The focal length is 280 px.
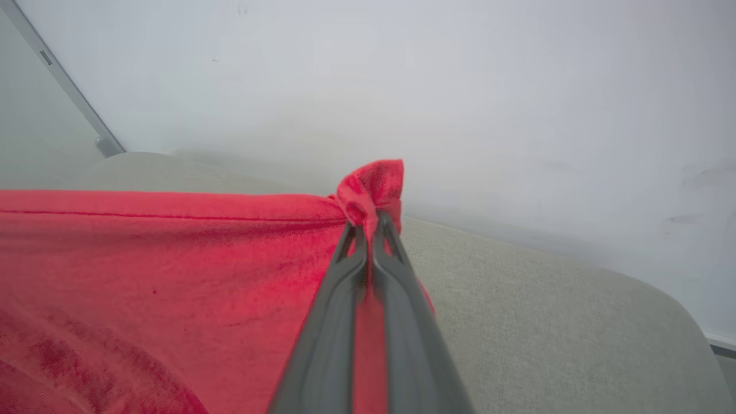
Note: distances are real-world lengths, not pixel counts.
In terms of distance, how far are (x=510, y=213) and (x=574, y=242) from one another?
0.424 ft

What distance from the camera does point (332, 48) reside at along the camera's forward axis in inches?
16.49

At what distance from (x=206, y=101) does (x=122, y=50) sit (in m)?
0.209

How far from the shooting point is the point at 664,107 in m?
0.324

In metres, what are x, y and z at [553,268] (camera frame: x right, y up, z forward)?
(0.251, -0.086, 0.372)

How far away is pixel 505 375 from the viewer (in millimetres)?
282

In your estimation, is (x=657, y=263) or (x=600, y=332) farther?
(x=657, y=263)

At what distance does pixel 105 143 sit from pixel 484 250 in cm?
115.8

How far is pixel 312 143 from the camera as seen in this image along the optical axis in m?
0.565

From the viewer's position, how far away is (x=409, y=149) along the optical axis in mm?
497

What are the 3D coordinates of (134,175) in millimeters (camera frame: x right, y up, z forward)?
(-462, 60, 543)

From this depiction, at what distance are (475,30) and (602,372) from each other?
1.358ft

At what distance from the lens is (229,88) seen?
0.540 metres

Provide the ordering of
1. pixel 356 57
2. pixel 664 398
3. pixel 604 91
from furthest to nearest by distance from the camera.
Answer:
pixel 356 57
pixel 604 91
pixel 664 398

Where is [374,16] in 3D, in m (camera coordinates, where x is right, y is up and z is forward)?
(0.010, 0.252, 0.370)

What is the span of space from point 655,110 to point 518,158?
0.551 feet

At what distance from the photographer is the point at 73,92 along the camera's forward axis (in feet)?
2.417

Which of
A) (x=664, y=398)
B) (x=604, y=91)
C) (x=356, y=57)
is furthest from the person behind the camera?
(x=356, y=57)

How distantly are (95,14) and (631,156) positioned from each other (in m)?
0.972

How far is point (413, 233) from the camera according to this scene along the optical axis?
422 mm

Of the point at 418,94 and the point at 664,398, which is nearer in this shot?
the point at 664,398

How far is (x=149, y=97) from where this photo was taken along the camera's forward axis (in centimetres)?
64.0

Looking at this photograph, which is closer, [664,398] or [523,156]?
[664,398]
